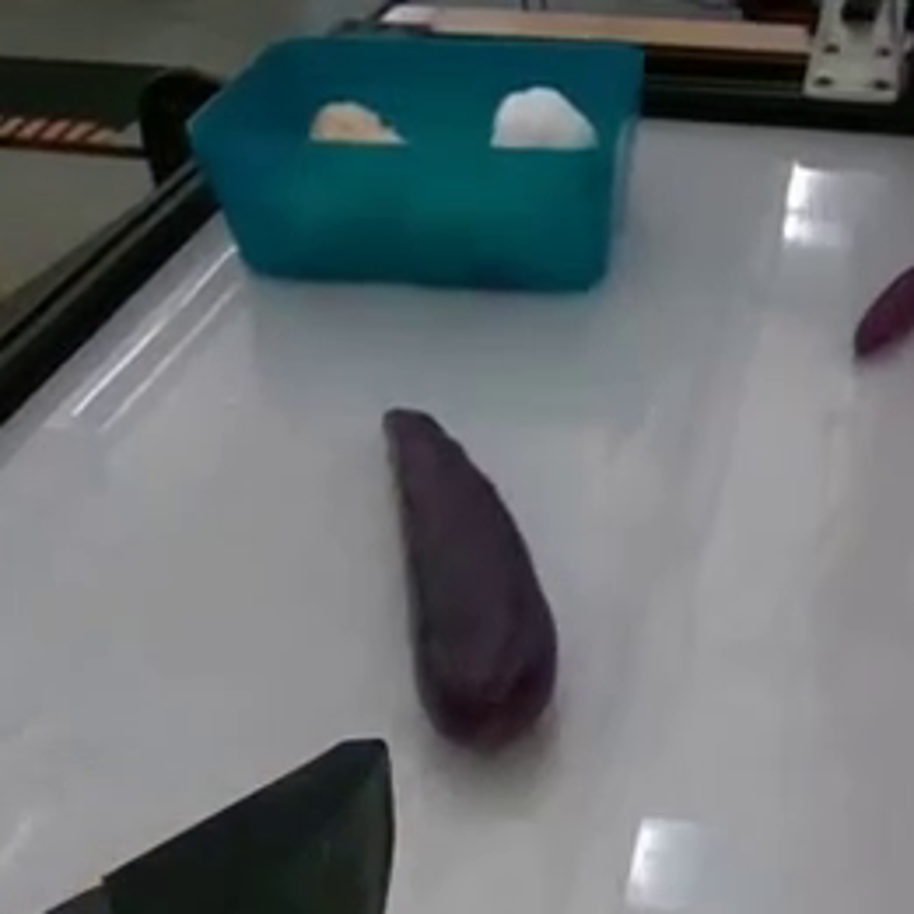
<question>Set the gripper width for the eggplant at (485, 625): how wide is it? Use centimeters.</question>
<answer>3.7</answer>
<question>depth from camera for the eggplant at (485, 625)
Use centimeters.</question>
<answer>31.2</answer>
